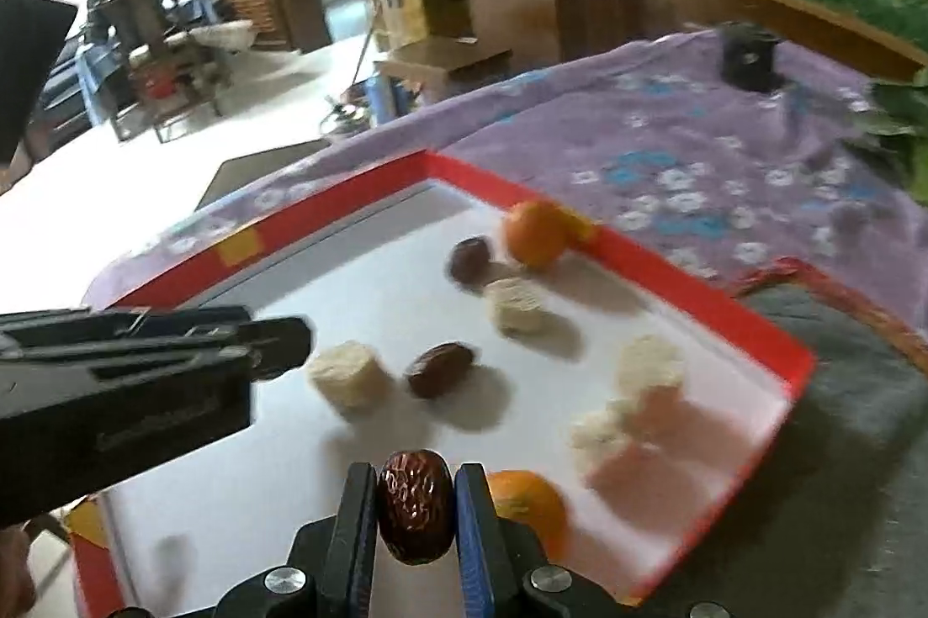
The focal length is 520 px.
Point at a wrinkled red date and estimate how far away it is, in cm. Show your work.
Location: (416, 518)
Edges: (412, 450), (420, 565)
Apparent span = √((420 − 412)² + (565 − 450)²) = 115 px
Real span ≈ 2.6 cm
Depth = focal length × real span ÷ apparent span = 520 × 2.6 ÷ 115 = 11.8 cm
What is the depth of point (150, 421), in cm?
8.8
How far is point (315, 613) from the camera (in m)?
0.07
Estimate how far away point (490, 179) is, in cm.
27.9
